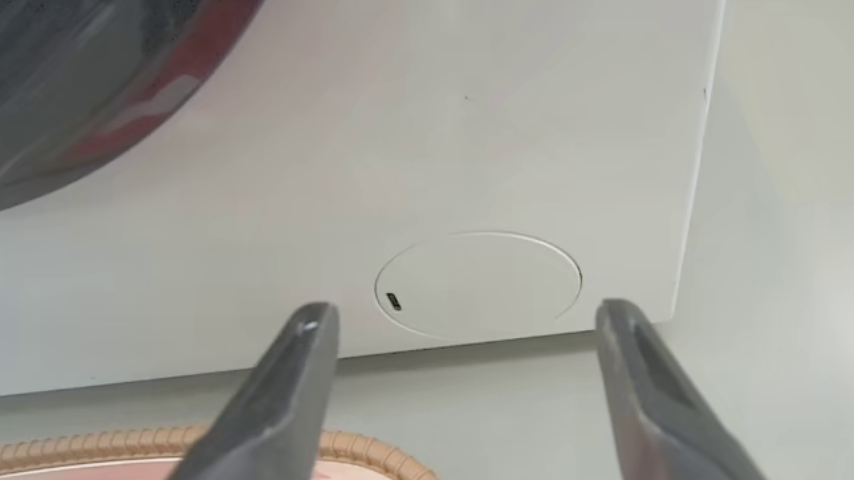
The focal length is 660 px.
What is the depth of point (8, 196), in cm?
27.0
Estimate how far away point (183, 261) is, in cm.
35.0
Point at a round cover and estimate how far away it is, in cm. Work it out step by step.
Location: (476, 284)
Endpoints: (375, 290), (581, 279)
Span in pixels = sqrt((581 - 375)^2 + (290 - 279)^2) = 206 px
Physical span: about 12.1 cm
Depth = focal length * physical span / span in pixels = 660 * 12.1 / 206 = 38.8 cm
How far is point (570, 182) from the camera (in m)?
0.324
